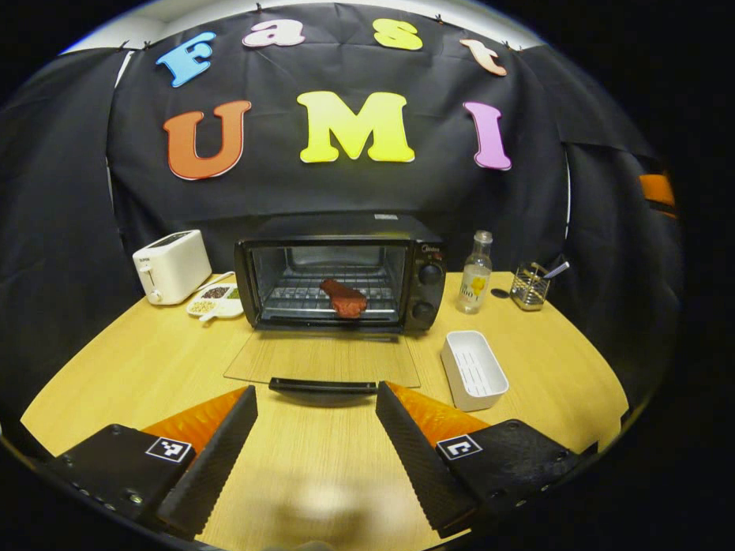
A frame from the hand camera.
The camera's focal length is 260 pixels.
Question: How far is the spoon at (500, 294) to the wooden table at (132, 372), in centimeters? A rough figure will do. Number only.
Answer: 78

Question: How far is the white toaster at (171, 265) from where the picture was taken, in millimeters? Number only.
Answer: 418

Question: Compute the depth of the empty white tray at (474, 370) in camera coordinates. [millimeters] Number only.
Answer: 323

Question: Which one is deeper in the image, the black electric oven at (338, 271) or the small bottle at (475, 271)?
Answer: black electric oven

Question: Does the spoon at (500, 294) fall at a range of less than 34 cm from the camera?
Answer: no

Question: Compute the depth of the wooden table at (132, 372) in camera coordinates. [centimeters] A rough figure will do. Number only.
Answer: 24

